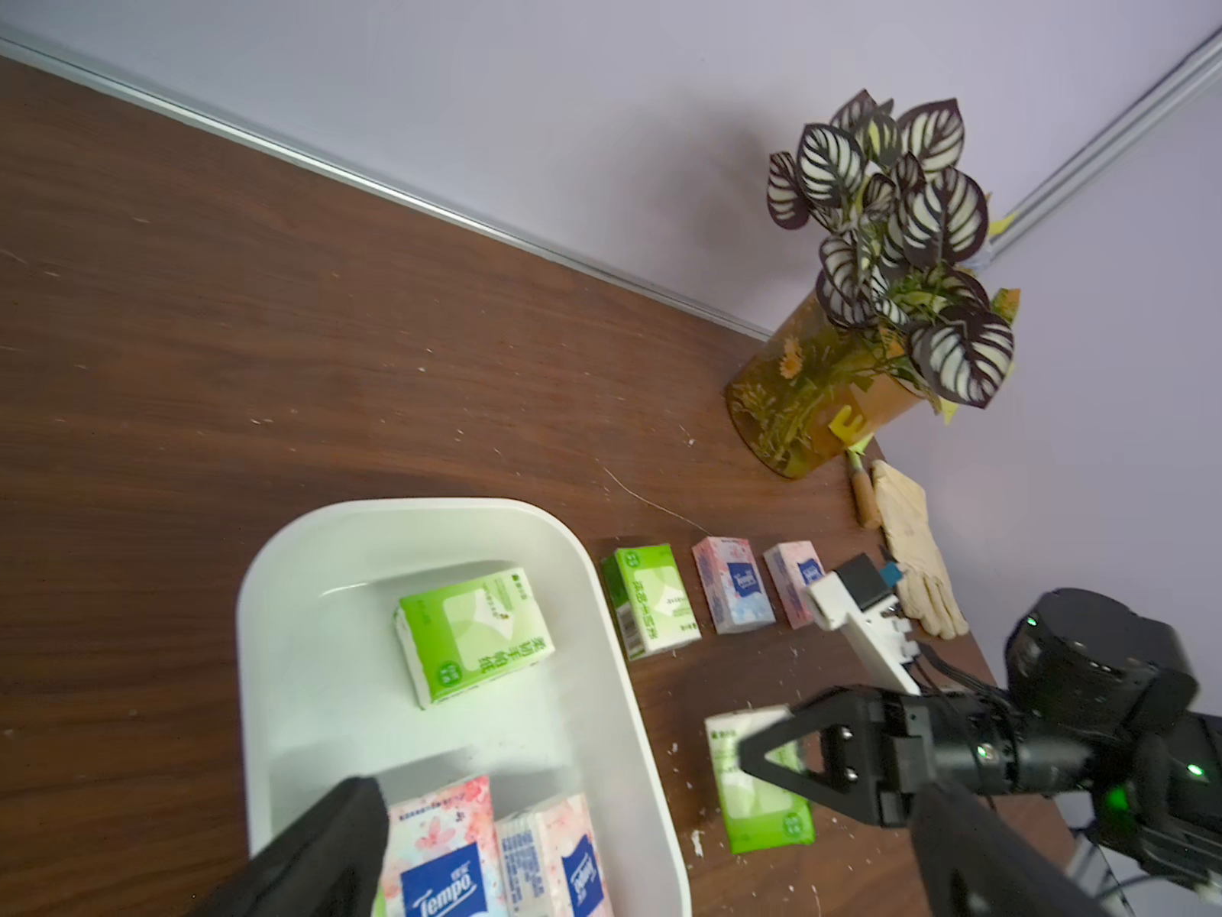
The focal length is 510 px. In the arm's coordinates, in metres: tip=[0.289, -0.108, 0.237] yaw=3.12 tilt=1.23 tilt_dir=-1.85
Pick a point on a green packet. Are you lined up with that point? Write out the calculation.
Green packet: pixel (764, 813)
Where the gripper would land, going straight down: (405, 875)
Offset right in the image ≈ 0.194 m
Offset up in the image ≈ 0.036 m
Image right, in the arm's axes = (cos(yaw), sin(yaw)) = (cos(3.12), sin(3.12)) = (-1.000, 0.022)
Image up, in the arm's axes = (-sin(yaw), cos(yaw)) = (-0.022, -1.000)
Move = offset right × image right + offset up × image up = 0.194 × (-1.000, 0.022) + 0.036 × (-0.022, -1.000) = (-0.195, -0.032) m
Target = tip + move = (0.289, -0.108) + (-0.195, -0.032) = (0.094, -0.140) m
Distance to move = √((-0.195)² + (-0.032)²) = 0.198 m
Lined up (within 0.02 m)? 0.198 ≥ 0.02, so no
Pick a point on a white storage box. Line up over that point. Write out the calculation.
White storage box: pixel (550, 730)
Where the gripper would land, going straight down: (405, 875)
Offset right in the image ≈ 0.069 m
Offset up in the image ≈ 0.072 m
Image right, in the arm's axes = (cos(yaw), sin(yaw)) = (cos(3.12), sin(3.12)) = (-1.000, 0.022)
Image up, in the arm's axes = (-sin(yaw), cos(yaw)) = (-0.022, -1.000)
Move = offset right × image right + offset up × image up = 0.069 × (-1.000, 0.022) + 0.072 × (-0.022, -1.000) = (-0.071, -0.070) m
Target = tip + move = (0.289, -0.108) + (-0.071, -0.070) = (0.218, -0.178) m
Distance to move = √((-0.071)² + (-0.070)²) = 0.100 m
Lined up already (within 0.02 m)? 0.100 ≥ 0.02, so no
